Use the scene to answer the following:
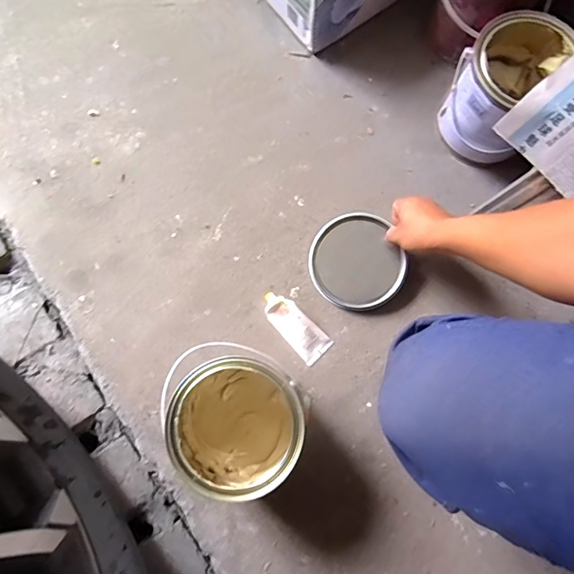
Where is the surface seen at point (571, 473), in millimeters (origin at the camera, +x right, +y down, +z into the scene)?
(199, 130, 295)

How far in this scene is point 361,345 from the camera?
2.124 ft

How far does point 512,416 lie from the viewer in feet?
1.006

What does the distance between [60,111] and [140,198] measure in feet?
0.727

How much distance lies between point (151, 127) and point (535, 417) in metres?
0.694

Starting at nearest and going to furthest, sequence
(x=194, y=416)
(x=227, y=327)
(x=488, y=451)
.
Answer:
(x=488, y=451), (x=194, y=416), (x=227, y=327)

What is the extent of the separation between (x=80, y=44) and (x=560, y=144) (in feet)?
2.587

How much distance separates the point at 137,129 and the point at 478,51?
1.776 feet

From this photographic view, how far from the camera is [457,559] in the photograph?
1.942ft

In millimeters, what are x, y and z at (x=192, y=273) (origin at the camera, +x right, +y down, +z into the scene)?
(-149, -21, 667)

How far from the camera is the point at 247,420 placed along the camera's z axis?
0.611 meters

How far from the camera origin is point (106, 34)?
76.5cm

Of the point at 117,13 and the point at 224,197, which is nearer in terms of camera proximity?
the point at 224,197

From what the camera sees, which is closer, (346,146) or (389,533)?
(389,533)

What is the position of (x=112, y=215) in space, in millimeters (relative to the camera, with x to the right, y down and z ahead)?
(-285, -118, 689)

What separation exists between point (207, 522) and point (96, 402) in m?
0.252

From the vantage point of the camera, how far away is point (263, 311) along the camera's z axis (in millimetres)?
645

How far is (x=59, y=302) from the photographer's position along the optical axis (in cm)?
67.3

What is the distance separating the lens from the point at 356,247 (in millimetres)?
648

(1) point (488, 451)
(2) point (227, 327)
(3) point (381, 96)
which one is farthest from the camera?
(3) point (381, 96)

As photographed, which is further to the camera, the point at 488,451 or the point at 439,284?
the point at 439,284

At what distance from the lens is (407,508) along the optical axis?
1.979 ft

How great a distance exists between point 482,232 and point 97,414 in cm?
61.3
